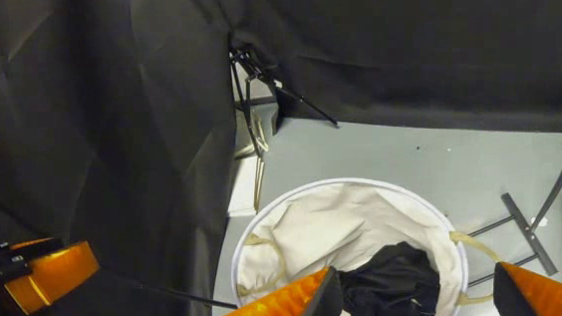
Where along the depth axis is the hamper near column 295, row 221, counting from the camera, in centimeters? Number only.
70.9
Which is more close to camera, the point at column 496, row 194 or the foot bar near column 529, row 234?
foot bar near column 529, row 234
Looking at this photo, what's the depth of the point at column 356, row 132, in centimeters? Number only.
125.8
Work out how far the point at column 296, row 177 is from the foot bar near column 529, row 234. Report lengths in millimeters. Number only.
887
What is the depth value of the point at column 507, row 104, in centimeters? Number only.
85.9
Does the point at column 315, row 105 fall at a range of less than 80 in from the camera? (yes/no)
Yes
